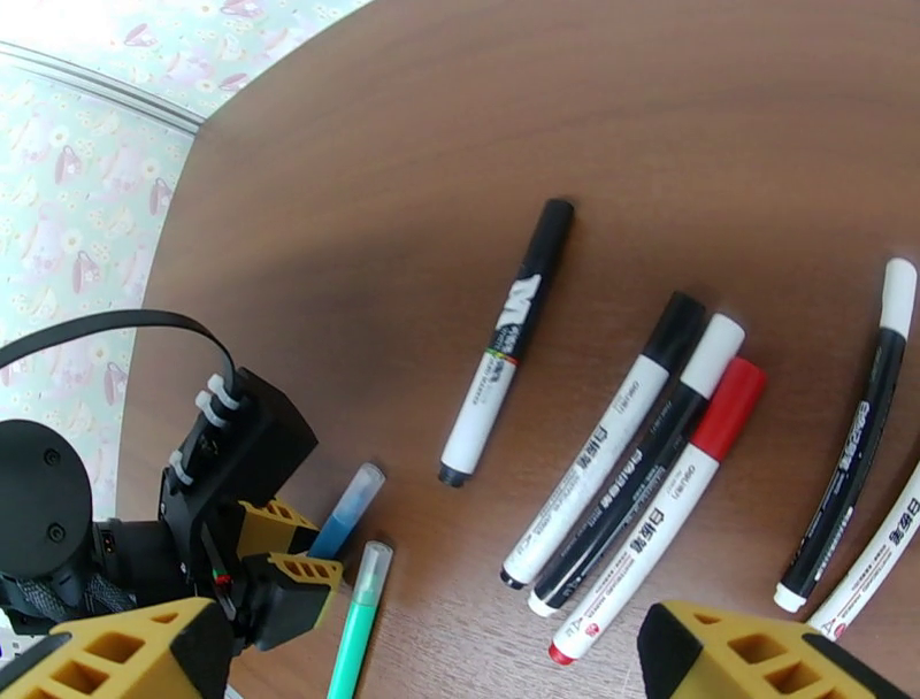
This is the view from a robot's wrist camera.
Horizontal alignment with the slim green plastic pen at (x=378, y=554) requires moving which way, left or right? left
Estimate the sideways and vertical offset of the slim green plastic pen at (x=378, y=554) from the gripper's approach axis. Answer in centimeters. left: 3.9; down: 11.1
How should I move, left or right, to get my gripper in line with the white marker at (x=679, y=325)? right
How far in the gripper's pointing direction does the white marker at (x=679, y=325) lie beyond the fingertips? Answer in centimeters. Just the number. 10.8
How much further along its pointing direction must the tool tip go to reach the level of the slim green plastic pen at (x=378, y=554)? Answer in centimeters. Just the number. 12.3
